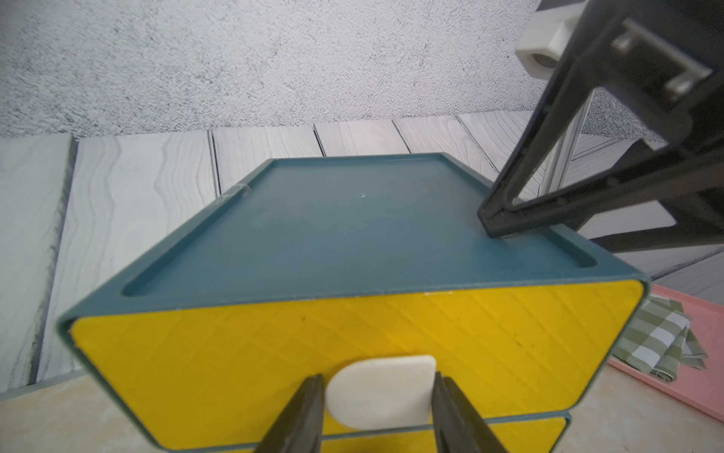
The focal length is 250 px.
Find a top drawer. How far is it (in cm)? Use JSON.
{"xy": [254, 353], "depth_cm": 8.3}
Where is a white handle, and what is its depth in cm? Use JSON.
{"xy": [384, 404], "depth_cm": 9.0}
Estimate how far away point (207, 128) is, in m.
0.315
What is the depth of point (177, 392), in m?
0.087
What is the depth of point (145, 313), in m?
0.074
